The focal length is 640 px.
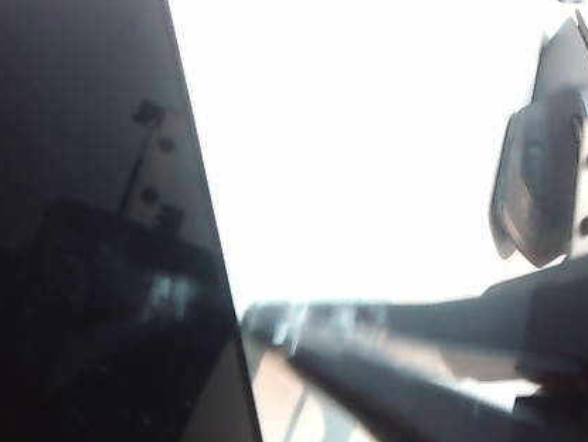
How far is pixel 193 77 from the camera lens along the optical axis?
0.125m

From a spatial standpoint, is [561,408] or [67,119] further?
[561,408]

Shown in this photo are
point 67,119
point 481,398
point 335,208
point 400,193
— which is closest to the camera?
point 67,119

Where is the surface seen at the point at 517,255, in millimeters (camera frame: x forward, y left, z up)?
(351, -122, -19)

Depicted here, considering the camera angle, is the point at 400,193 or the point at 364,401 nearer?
the point at 364,401

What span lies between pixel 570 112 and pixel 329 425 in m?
0.187

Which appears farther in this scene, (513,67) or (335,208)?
(513,67)

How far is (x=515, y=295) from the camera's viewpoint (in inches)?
5.28

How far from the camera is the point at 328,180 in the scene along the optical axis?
0.570 feet

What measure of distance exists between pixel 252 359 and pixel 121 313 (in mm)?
52

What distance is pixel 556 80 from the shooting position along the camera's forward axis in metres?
0.306

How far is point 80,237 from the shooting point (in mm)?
103

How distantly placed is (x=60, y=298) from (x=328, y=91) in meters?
0.091

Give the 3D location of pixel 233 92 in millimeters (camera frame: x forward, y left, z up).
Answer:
(135, 13, 27)

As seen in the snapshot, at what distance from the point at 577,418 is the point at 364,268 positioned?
7.8 centimetres

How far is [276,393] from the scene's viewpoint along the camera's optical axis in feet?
0.561

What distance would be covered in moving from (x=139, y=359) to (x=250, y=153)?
0.051 meters

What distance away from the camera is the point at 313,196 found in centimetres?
16.9

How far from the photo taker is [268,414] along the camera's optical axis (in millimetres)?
170

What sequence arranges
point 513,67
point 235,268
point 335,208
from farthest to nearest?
point 513,67 → point 335,208 → point 235,268

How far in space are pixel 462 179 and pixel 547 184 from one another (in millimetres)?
59

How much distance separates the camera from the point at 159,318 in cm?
12.2

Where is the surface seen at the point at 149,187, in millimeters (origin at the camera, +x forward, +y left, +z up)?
(115, 26, 6)
